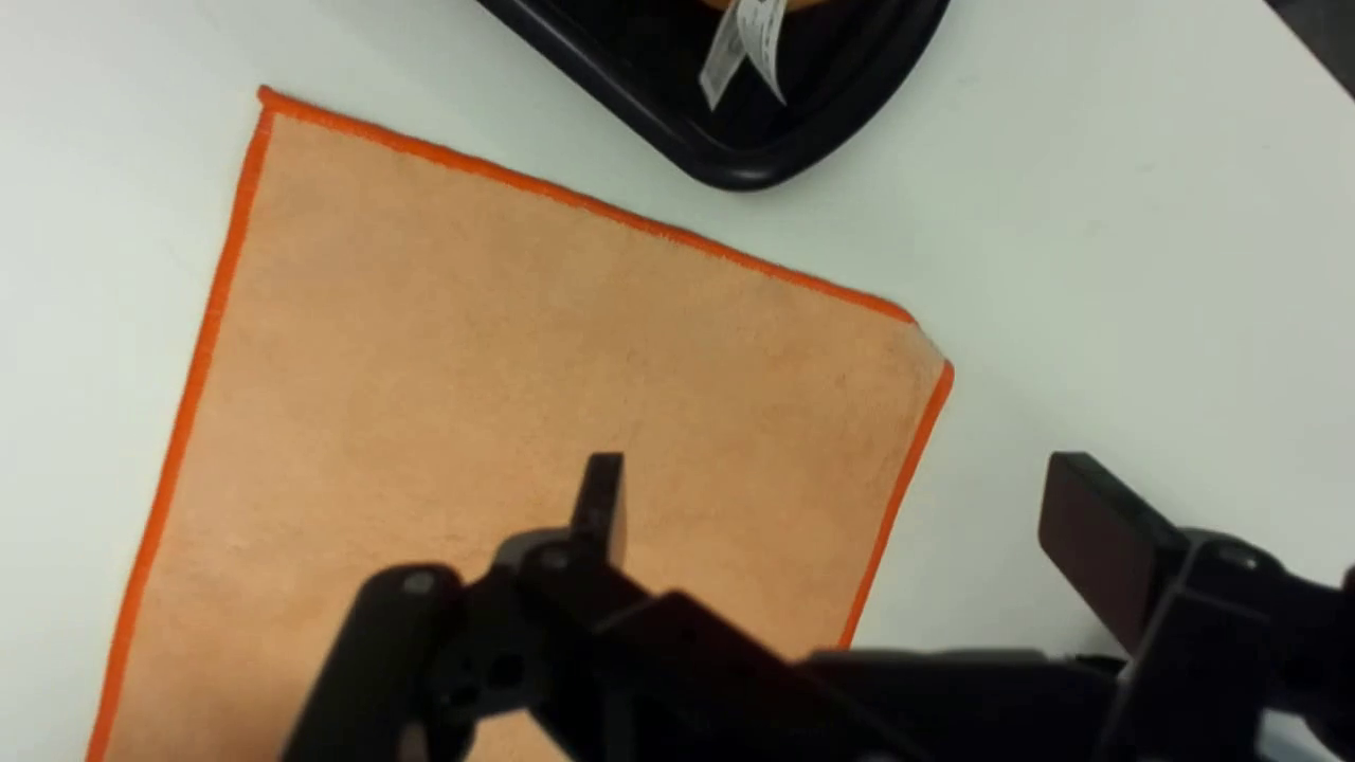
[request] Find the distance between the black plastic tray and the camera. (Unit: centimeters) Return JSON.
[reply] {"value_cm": 28.1}
